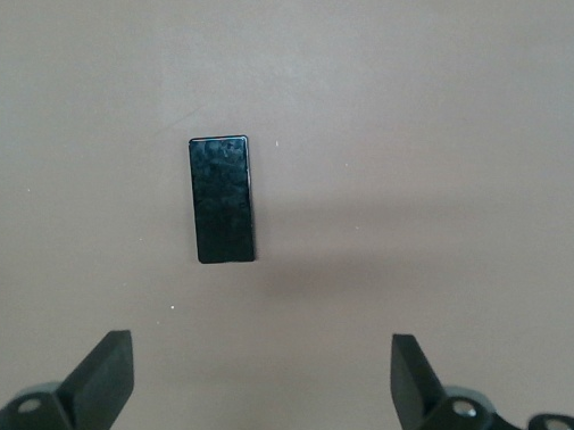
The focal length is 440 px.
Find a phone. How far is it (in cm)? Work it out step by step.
Pixel: (219, 158)
Edges: (217, 136), (227, 262)
Apparent size = sqrt((227 - 217)^2 + (262 - 136)^2) = 126 px
Physical size: about 15.7 cm
Depth = focal length * physical size / apparent size = 440 * 15.7 / 126 = 54.8 cm
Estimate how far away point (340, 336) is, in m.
0.57
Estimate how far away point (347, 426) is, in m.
0.58
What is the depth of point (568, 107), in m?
0.53
